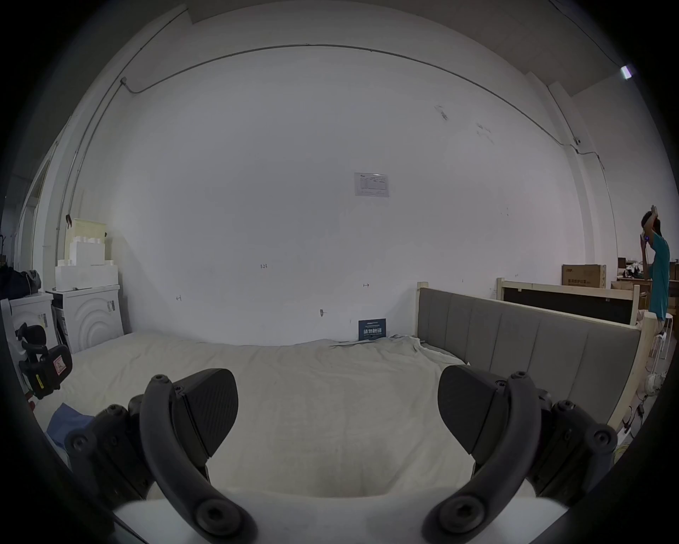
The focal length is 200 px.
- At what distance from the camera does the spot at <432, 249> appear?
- 125.7 cm.
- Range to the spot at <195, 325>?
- 107.7 cm.
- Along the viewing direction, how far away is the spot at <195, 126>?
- 102.6 cm.
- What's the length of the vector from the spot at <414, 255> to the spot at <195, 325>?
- 152.0 cm.
